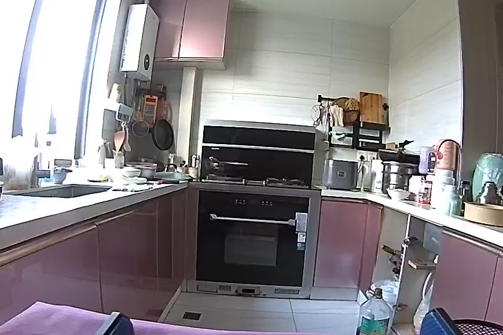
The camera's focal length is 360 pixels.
Operator: Looking at the picture, what's the actual width of the oven at 256,234 (m)? Answer in JSON.
Robot: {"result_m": 0.80}
Operator: From this vantage point, how far off is the oven at 256,234 (m)? Answer in JSON.
Robot: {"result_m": 2.39}
